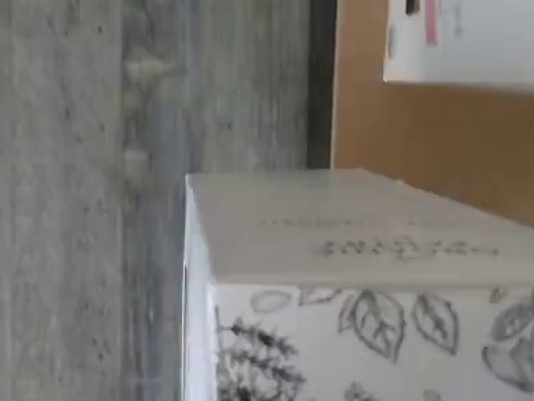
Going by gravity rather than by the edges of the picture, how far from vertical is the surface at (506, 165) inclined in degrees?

Approximately 86 degrees.

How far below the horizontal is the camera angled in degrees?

Approximately 77 degrees.

